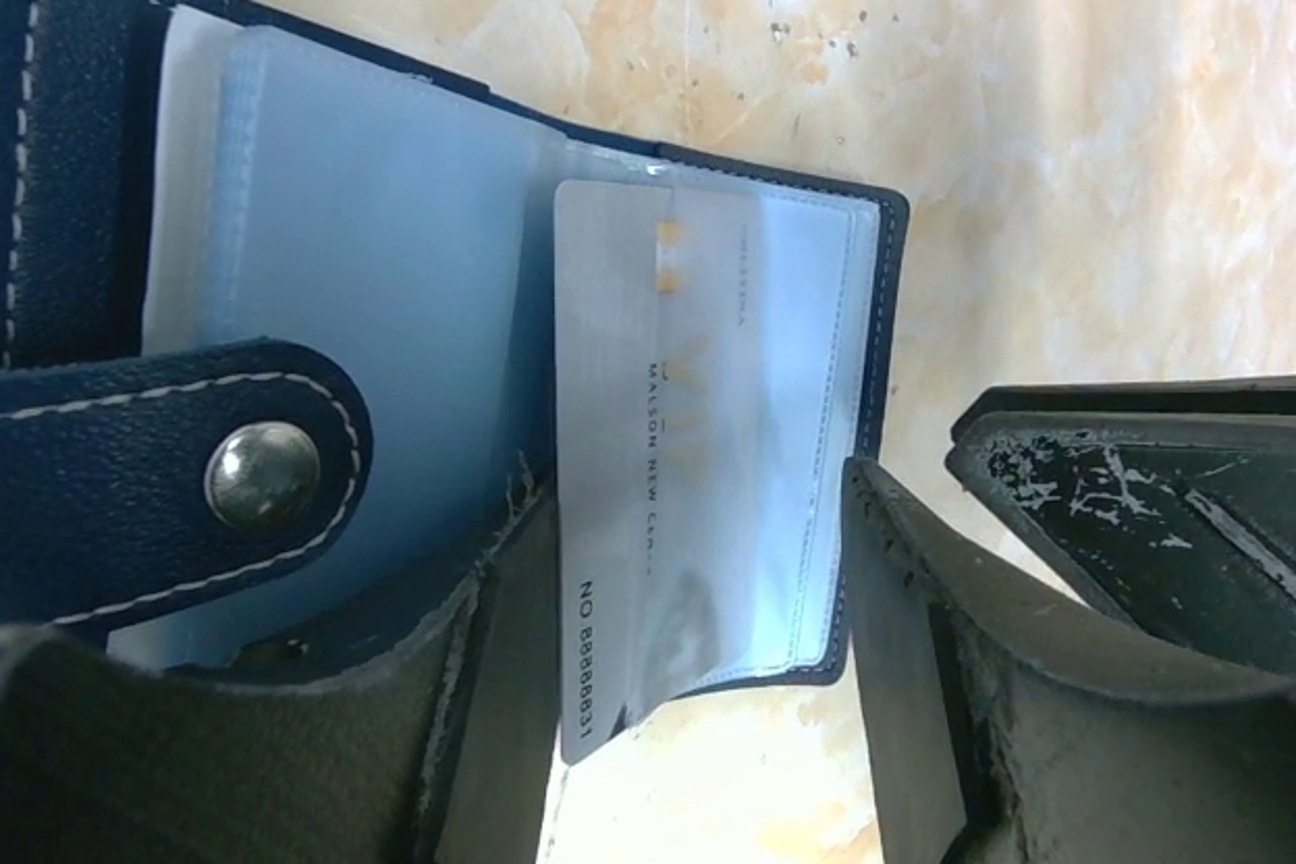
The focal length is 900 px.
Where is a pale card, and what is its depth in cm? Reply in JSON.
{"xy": [684, 345], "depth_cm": 14.7}
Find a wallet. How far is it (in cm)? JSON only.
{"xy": [40, 140], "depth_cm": 8.0}
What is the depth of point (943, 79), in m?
0.204
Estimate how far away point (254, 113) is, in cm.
9.0
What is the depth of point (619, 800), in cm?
17.6
